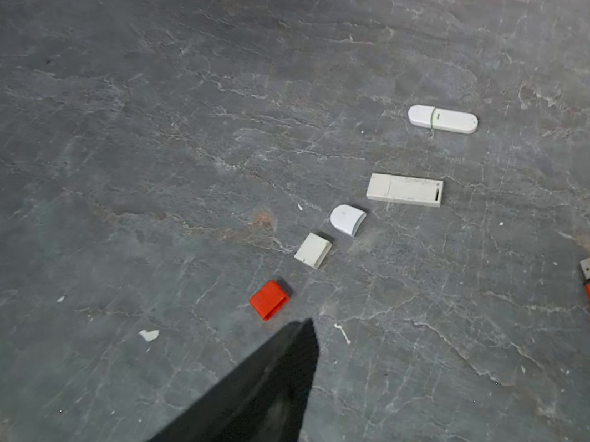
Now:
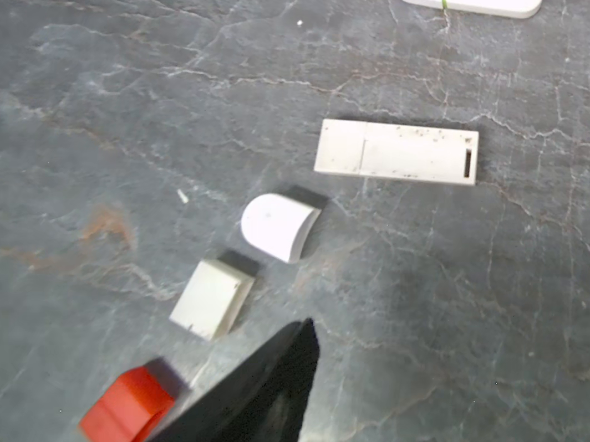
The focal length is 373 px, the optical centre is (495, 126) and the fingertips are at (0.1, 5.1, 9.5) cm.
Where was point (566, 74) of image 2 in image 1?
[487, 159]
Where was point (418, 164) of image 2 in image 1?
[414, 194]
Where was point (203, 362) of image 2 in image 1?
[304, 282]
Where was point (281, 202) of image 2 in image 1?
[350, 208]
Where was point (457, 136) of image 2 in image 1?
[433, 182]
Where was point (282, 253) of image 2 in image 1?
[349, 230]
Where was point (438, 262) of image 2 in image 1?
[420, 241]
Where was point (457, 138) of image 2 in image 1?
[433, 183]
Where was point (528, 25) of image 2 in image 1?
[470, 137]
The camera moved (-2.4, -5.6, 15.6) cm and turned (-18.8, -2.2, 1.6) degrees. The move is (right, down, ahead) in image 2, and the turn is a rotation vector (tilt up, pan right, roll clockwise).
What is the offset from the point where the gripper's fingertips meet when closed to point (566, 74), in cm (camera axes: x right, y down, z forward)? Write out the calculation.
In image 1: (487, 159)
Lens distortion: small
Corrected for the turn = (487, 159) rotated by (18.8, 2.2, -1.6) degrees = (501, 35)
Parallax in x = 501 - 566 = -65 px
Pixels from centre = 501 - 495 = 6 px
Depth = (focal length · move right - pixels from centre · move ahead) / parallax = (373 · (-2.4) - 6 · 15.6) / (-65) = (-895.2 - 93.6) / (-65) = -988.8 / (-65) = 15.2 cm
Right of the camera = (x - centre x) · depth / focal length = (566 - 495) · 15.2 / 373 = 2.9 cm
Down from the camera = (y - centre y) · depth / focal length = (74 - 126) · 15.2 / 373 = -2.1 cm
From the fingertips = (right, down, depth) - fingertips = (2.9, -2.1, 15.2) - (0.1, 5.1, 9.5) = (2.8, -7.2, 5.7) cm
Would the fingertips close on that exact spot? no
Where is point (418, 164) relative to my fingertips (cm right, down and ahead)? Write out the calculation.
In image 1: (414, 194)
Lens distortion: small
Corrected for the turn = (414, 194) rotated by (18.8, 2.2, -1.6) degrees = (430, 72)
Parallax in y = 72 - 164 = -92 px
Pixels from centre = 72 - 126 = -54 px
Depth = (focal length · move down - pixels from centre · move ahead) / parallax = (373 · (-5.6) - (-54) · 15.6) / (-92) = (-2088.8 - (-842.4)) / (-92) = -1246.4 / (-92) = 13.5 cm
Right of the camera = (x - centre x) · depth / focal length = (418 - 495) · 13.5 / 373 = -2.8 cm
Down from the camera = (y - centre y) · depth / focal length = (164 - 126) · 13.5 / 373 = 1.4 cm
From the fingertips = (right, down, depth) - fingertips = (-2.8, 1.4, 13.5) - (0.1, 5.1, 9.5) = (-2.9, -3.7, 4.0) cm
Would the fingertips close on that exact spot? no
